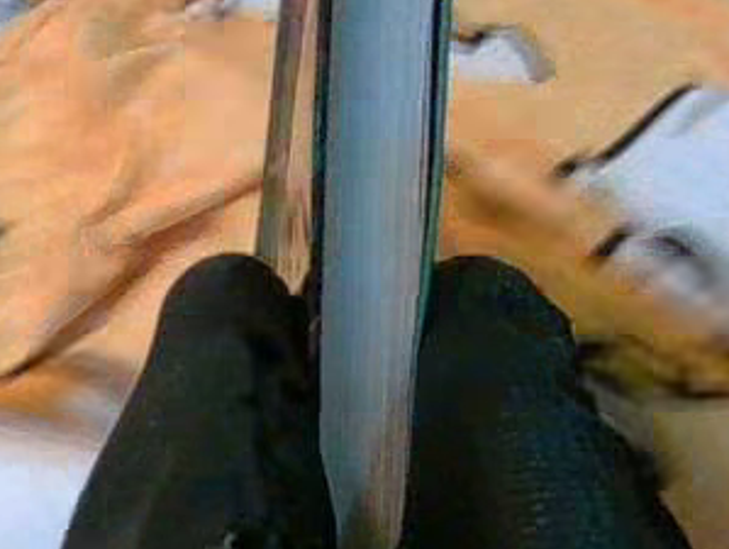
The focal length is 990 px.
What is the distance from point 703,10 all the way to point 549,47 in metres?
0.096

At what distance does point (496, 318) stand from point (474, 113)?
367mm

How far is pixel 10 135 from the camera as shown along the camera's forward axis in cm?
41.7

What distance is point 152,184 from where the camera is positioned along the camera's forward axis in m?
0.375

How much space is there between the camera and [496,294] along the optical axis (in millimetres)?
81

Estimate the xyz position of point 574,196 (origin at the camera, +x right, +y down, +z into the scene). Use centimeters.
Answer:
(7.7, -2.9, 38.3)

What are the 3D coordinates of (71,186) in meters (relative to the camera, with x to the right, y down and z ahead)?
(-0.118, -0.035, 0.388)

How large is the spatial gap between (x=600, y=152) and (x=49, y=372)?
0.236m

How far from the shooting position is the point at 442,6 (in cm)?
7.4

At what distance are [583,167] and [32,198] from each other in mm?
219

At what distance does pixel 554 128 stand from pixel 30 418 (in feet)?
0.809

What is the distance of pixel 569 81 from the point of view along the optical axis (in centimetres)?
49.4

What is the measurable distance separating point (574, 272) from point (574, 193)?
3.5 cm

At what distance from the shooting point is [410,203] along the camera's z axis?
74 millimetres

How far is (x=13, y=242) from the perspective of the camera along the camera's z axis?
1.198 ft

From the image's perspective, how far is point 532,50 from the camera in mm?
524

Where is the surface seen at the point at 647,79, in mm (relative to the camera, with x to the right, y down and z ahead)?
(137, -95, 498)

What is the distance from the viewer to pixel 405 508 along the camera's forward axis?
0.073 metres

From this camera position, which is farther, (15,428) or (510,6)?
(510,6)
